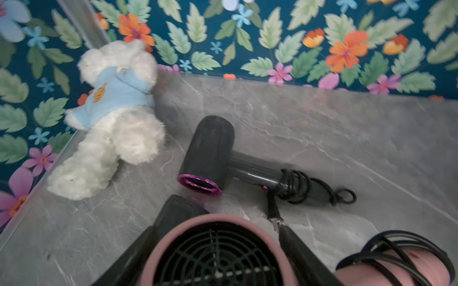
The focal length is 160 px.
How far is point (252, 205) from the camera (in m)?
0.270
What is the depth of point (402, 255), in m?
0.117
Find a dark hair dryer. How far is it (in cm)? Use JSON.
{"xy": [212, 162], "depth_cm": 23.6}
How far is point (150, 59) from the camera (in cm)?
26.4
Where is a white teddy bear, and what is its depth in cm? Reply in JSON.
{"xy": [126, 132], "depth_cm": 19.8}
